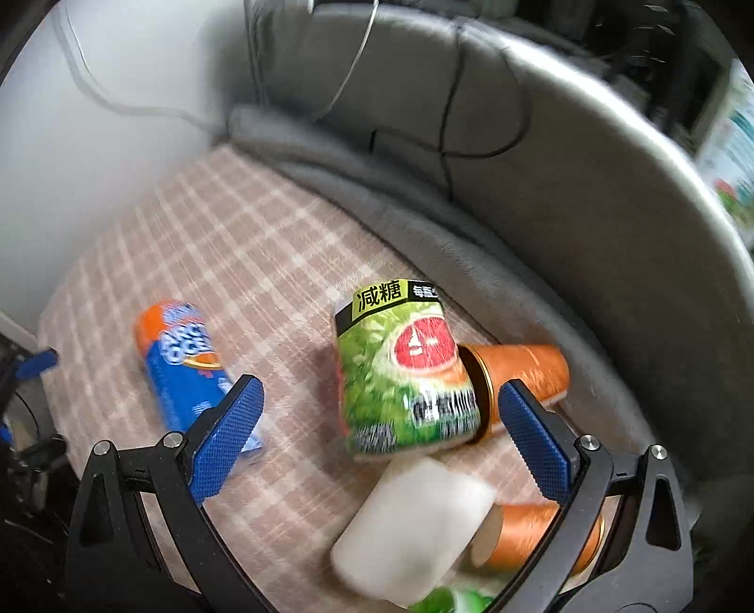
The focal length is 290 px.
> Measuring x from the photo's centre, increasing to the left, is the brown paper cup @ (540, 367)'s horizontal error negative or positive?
negative
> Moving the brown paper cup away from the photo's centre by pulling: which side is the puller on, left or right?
right
